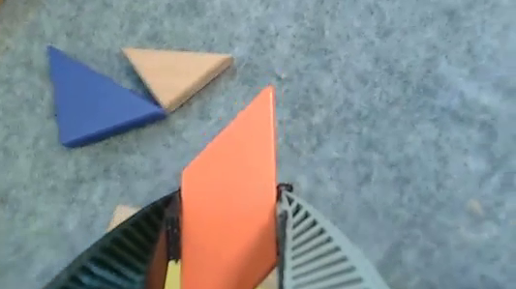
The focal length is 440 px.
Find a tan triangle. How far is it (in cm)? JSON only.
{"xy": [176, 72], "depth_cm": 17.5}
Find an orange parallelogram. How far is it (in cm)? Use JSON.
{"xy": [231, 213], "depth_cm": 12.2}
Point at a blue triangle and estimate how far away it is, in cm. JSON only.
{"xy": [96, 102], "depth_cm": 18.2}
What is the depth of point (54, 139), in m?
0.197
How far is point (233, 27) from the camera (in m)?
0.181
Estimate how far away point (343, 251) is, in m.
0.097
